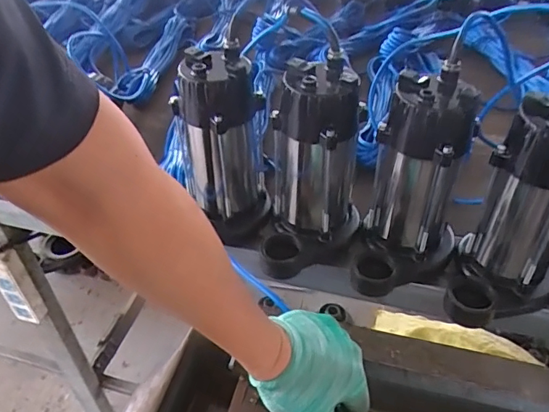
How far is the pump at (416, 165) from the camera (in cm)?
55.6
